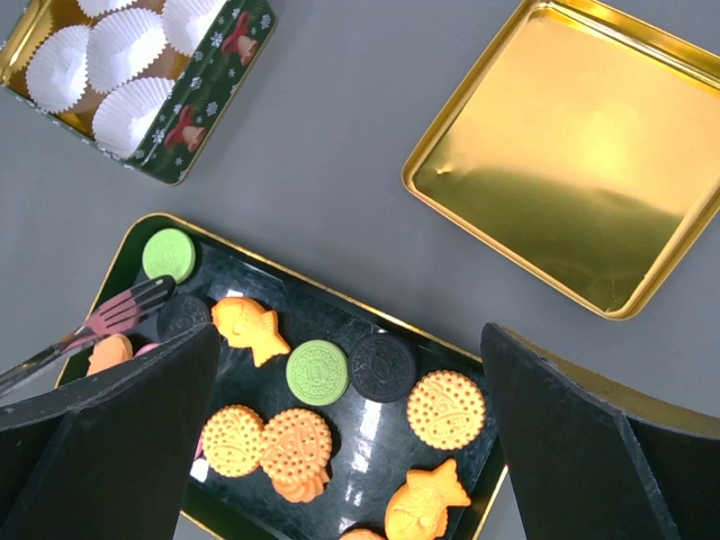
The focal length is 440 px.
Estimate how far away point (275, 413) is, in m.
0.31
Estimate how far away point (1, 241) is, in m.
0.40
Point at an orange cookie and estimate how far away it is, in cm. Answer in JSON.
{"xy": [446, 405], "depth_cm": 27.7}
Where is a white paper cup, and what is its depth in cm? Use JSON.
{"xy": [126, 113], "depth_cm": 34.2}
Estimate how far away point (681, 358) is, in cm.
26.4
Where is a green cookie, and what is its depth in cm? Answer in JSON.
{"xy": [316, 371], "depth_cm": 30.2}
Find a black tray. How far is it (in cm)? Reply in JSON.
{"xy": [376, 447], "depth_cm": 29.4}
